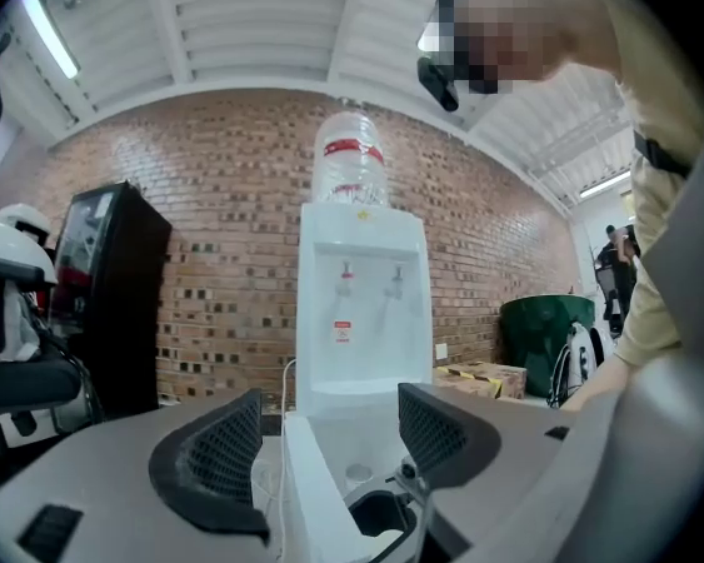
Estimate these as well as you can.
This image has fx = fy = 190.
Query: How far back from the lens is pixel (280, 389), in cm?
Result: 77.5 centimetres
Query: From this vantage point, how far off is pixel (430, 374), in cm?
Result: 38.6 centimetres
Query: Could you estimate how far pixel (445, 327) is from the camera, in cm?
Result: 112.6 centimetres
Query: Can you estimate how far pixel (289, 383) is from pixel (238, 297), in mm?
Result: 487 millimetres
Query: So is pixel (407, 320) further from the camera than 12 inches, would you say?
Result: yep
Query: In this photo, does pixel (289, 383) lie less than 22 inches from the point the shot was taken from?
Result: nope
